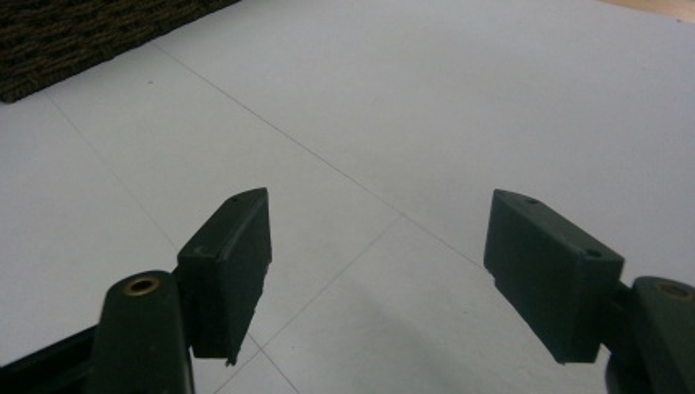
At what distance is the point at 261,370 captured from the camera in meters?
0.141

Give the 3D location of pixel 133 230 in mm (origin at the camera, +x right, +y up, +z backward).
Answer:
(-112, -17, -187)

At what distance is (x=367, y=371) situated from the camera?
0.455 ft

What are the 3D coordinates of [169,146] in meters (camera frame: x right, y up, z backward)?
(-0.113, 0.032, -0.226)

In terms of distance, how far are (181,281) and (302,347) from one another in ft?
0.292

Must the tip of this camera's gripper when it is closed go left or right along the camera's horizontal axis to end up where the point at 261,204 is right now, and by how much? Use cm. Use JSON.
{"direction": "left", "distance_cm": 3.2}

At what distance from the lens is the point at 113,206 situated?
0.651 ft

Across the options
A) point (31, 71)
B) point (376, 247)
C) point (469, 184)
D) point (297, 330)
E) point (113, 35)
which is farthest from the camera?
point (113, 35)

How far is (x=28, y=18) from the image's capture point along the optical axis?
252 millimetres

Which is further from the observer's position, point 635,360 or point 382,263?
point 382,263

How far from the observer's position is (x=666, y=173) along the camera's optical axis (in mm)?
191

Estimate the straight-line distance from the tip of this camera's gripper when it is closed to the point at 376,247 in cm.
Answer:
6.3

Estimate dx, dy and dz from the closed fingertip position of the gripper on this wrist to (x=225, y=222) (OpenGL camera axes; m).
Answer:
(-0.037, 0.003, 0.030)

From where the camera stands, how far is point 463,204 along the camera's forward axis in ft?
0.609

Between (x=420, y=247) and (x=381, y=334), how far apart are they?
46 mm

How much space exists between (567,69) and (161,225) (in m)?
0.287

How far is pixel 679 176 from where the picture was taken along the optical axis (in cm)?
19.0

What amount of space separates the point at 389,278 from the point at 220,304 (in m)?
0.103

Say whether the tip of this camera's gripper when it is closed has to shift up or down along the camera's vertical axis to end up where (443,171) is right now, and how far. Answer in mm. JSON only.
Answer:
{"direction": "up", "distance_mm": 23}

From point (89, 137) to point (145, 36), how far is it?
12.3cm

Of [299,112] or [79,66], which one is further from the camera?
[79,66]

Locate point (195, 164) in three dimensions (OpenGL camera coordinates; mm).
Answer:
(-91, 20, -215)

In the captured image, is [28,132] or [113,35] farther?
[113,35]

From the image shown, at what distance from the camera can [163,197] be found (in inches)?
7.86

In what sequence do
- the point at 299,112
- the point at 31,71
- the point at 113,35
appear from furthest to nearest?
1. the point at 113,35
2. the point at 31,71
3. the point at 299,112

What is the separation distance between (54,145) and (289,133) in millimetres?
157

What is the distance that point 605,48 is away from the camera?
26.9 cm
